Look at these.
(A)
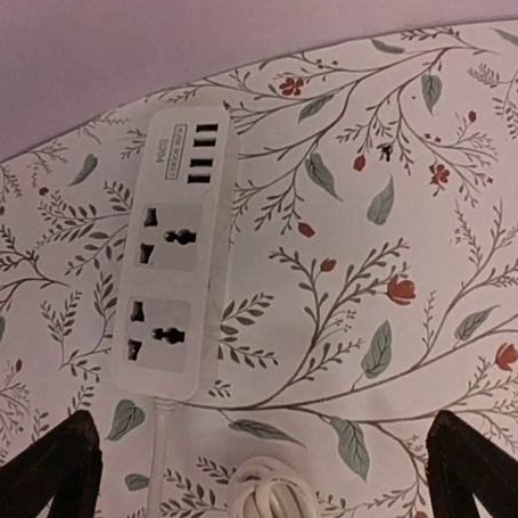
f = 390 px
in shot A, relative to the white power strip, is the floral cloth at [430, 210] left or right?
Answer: Right.
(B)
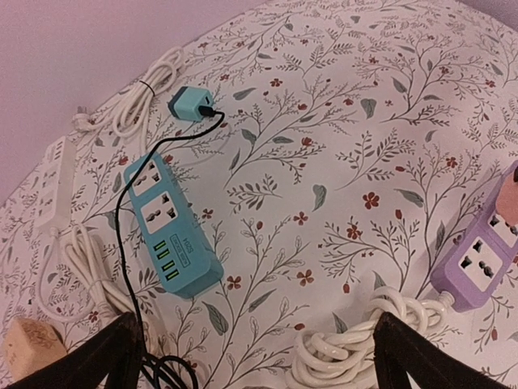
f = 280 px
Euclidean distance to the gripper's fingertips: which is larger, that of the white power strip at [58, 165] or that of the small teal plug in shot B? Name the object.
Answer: The white power strip.
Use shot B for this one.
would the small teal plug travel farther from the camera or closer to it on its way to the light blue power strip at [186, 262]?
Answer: Closer.
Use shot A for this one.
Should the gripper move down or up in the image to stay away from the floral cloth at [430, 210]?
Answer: Down.
